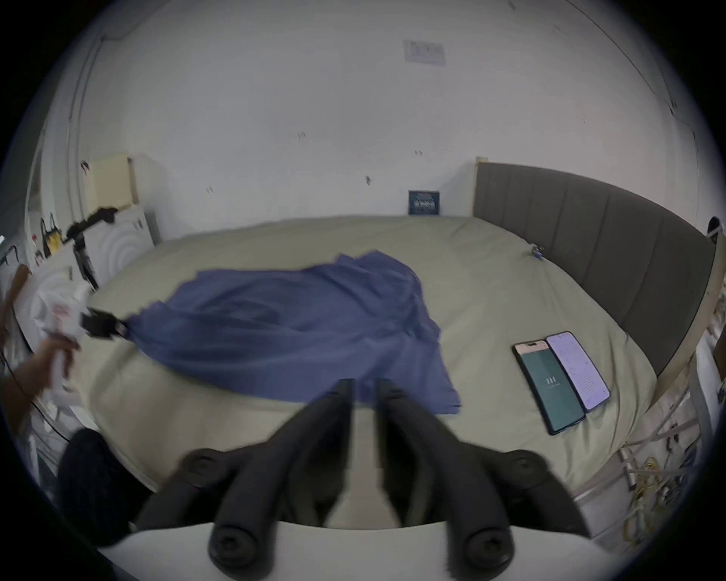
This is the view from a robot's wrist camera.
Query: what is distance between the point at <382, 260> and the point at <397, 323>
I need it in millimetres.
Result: 170 mm.
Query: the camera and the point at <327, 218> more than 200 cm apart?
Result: No.
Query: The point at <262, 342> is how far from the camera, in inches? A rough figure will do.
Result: 12 in.
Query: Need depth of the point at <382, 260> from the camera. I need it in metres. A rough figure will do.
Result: 0.46 m.
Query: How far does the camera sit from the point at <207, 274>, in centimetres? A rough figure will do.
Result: 53 cm.
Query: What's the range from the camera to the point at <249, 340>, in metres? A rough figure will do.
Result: 0.32 m.
